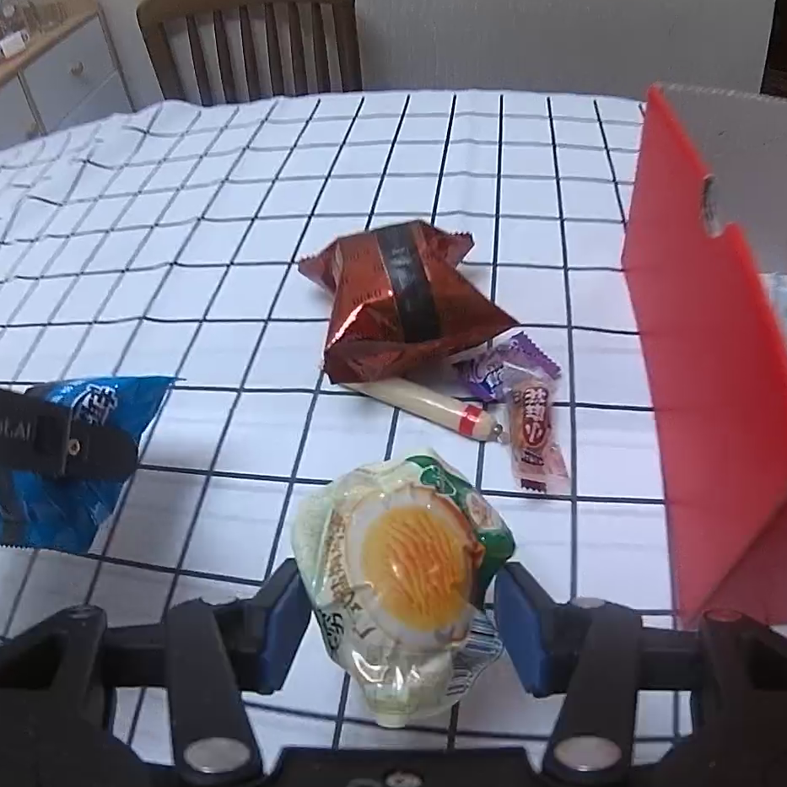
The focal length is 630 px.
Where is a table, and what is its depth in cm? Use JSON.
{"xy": [166, 276], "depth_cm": 35.0}
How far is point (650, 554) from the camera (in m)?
0.22
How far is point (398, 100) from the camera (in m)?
0.46
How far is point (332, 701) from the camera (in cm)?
20.0
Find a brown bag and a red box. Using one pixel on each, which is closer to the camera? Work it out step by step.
Brown bag: pixel (402, 301), depth ≈ 24.4 cm
Red box: pixel (714, 377), depth ≈ 18.4 cm
Comparison: 18.4 < 24.4
Closer to the camera: red box
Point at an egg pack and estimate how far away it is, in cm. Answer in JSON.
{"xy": [406, 571], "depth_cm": 12.2}
